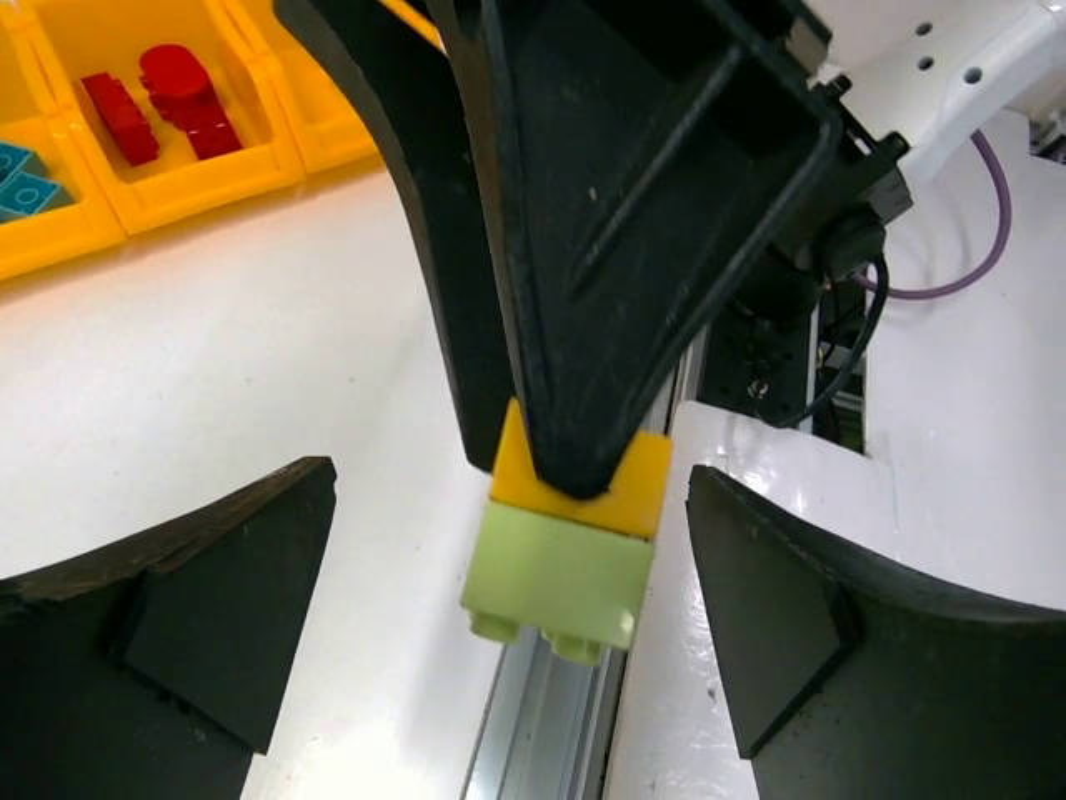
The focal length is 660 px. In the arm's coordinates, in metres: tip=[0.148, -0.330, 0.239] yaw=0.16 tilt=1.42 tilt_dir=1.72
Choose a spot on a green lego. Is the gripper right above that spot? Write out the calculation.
Green lego: at (557, 575)
Where the gripper would land: (506, 479)
Offset right in the image ≈ 0.009 m
Offset up in the image ≈ -0.029 m
Image right, in the arm's axes = (cos(yaw), sin(yaw)) = (cos(0.16), sin(0.16)) = (0.987, 0.159)
Image up, in the arm's axes = (-sin(yaw), cos(yaw)) = (-0.159, 0.987)
Move = offset right × image right + offset up × image up = 0.009 × (0.987, 0.159) + (-0.029) × (-0.159, 0.987) = (0.013, -0.027) m
New position = tip + move = (0.148, -0.330) + (0.013, -0.027) = (0.161, -0.357) m
Length of the move = √(0.013² + (-0.027)²) = 0.030 m
Lined up (within 0.02 m)? 0.030 ≥ 0.02, so no
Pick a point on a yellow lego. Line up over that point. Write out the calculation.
Yellow lego: at (630, 507)
Where the gripper would land: (506, 479)
Offset right in the image ≈ 0.022 m
Offset up in the image ≈ -0.017 m
Image right, in the arm's axes = (cos(yaw), sin(yaw)) = (cos(0.16), sin(0.16)) = (0.987, 0.159)
Image up, in the arm's axes = (-sin(yaw), cos(yaw)) = (-0.159, 0.987)
Move = offset right × image right + offset up × image up = 0.022 × (0.987, 0.159) + (-0.017) × (-0.159, 0.987) = (0.024, -0.013) m
New position = tip + move = (0.148, -0.330) + (0.024, -0.013) = (0.172, -0.343) m
Length of the move = √(0.024² + (-0.013)²) = 0.027 m
Lined up before the move (within 0.02 m)? 0.027 ≥ 0.02, so no
